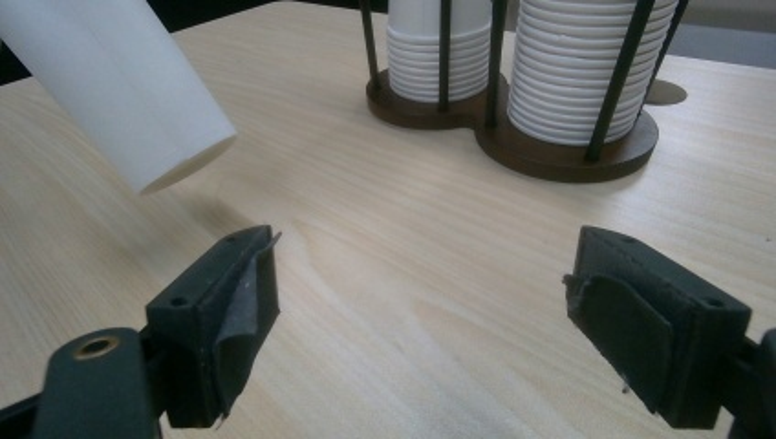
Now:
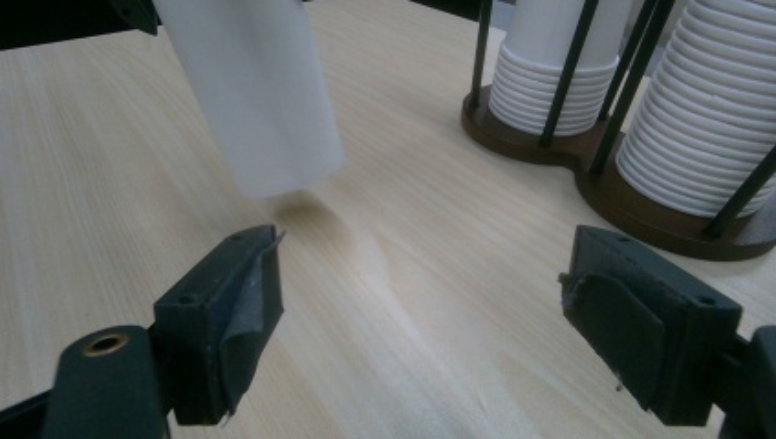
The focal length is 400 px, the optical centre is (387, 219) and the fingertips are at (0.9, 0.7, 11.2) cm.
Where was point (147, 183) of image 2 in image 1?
[61, 220]
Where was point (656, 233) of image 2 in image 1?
[548, 168]
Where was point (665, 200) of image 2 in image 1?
[548, 137]
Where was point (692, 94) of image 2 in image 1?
[546, 37]
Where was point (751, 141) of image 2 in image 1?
[598, 70]
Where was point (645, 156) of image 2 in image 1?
[525, 101]
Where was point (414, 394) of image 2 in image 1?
[337, 351]
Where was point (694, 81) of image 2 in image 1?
[544, 26]
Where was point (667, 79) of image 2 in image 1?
[525, 29]
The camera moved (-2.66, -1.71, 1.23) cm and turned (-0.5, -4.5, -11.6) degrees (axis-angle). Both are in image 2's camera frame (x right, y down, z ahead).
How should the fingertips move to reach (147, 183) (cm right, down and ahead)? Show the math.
Same point in image 1: (61, 220)
Lens distortion: small
With the camera's turn undone = (61, 220) rotated by (0.5, 4.5, 11.6) degrees = (116, 158)
Shift in x = 116 − 147 = -31 px
Pixels from centre = 116 − 387 = -271 px
Depth = (focal length × move right − pixels from centre × move ahead) ÷ shift = (400 × (-2.66) − (-271) × 1.23) ÷ (-31) = (-1064 − (-333.33)) ÷ (-31) = -730.67 ÷ (-31) = 23.6 cm
Right of the camera = (x − centre x) × depth ÷ focal length = (147 − 387) × 23.6 ÷ 400 = -14.2 cm
Down from the camera = (y − centre y) × depth ÷ focal length = (183 − 219) × 23.6 ÷ 400 = -2.1 cm
From the fingertips = (right, down, depth) − fingertips = (-14.2, -2.1, 23.6) − (0.9, 0.7, 11.2) = (-15.1, -2.8, 12.4) cm
Is that point where the fingertips would close? no
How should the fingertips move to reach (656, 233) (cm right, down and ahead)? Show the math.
Same point in image 1: (548, 168)
Lens distortion: small
With the camera's turn undone = (548, 168) rotated by (0.5, 4.5, 11.6) degrees = (593, 200)
Shift in x = 593 − 656 = -63 px
Pixels from centre = 593 − 387 = 206 px
Depth = (focal length × move right − pixels from centre × move ahead) ÷ shift = (400 × (-2.66) − 206 × 1.23) ÷ (-63) = (-1064 − 253.38) ÷ (-63) = -1317.38 ÷ (-63) = 20.9 cm
Right of the camera ≈ 14.3 cm
Down from the camera ≈ 0.7 cm
From the fingertips = (right, down, depth) − fingertips = (14.3, 0.7, 20.9) − (0.9, 0.7, 11.2) = (13.4, 0.0, 9.7) cm
Is that point where the fingertips would close? no
